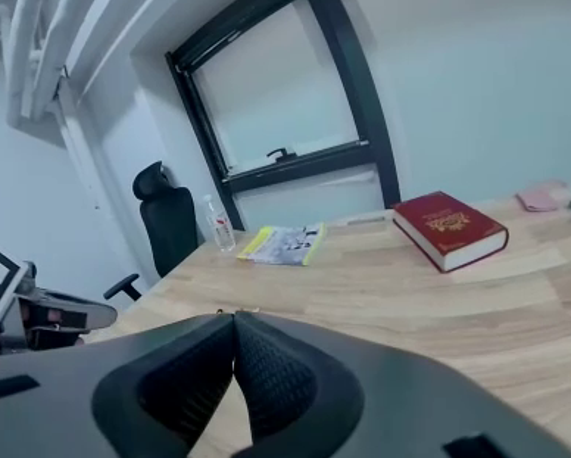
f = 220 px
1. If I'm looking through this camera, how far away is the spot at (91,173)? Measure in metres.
About 1.086m
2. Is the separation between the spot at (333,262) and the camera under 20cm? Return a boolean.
False
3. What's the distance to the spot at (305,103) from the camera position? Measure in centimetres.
About 96.2cm
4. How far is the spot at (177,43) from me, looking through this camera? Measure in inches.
About 34.8in
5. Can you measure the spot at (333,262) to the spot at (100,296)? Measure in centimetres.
About 172.4cm
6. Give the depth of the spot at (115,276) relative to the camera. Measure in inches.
About 56.2in
